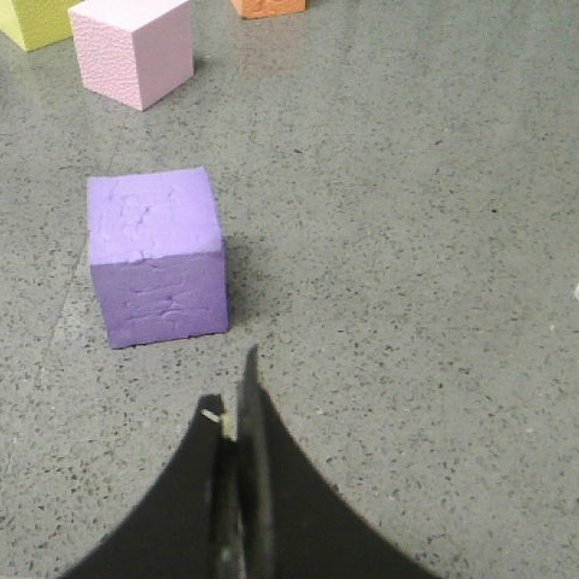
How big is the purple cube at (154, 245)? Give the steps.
Actual span ≈ 8.0 cm
Opposite edges: (144, 175), (169, 339)
Span in pixels = √((169 - 144)² + (339 - 175)²) = 166 px
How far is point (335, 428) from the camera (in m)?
0.260
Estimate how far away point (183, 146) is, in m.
0.406
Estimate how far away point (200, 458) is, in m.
0.088
